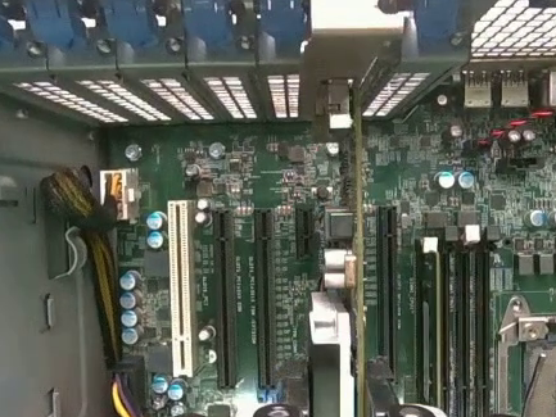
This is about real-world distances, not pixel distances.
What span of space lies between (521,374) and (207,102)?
0.20 m

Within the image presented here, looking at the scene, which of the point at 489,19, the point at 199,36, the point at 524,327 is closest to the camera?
the point at 199,36

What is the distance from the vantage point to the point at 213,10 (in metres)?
0.13

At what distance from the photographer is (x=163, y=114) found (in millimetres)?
227

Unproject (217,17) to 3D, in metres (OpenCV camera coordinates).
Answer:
(-0.016, -0.050, 0.133)

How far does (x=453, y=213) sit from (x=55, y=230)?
184 mm

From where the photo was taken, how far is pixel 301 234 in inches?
9.77

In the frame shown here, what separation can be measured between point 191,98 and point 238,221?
0.262 ft

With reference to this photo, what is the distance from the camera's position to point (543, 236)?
250 mm

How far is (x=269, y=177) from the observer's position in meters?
0.26

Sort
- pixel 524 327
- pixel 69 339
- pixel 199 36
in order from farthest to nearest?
pixel 524 327 > pixel 69 339 > pixel 199 36

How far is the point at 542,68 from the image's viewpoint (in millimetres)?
223

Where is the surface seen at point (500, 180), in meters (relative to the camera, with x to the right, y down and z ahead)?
(0.112, -0.014, 0.250)

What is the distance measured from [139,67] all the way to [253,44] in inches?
1.34

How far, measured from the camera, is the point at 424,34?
0.14 metres

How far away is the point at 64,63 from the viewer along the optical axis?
0.487 ft

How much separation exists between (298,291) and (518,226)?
11.6cm

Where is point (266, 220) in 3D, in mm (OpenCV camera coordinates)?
(-5, 6, 249)

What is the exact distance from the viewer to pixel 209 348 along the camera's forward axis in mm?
256

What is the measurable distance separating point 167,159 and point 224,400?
125 mm

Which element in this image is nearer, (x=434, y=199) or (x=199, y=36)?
(x=199, y=36)

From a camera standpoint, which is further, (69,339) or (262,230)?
(262,230)

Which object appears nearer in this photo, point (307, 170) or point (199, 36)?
point (199, 36)
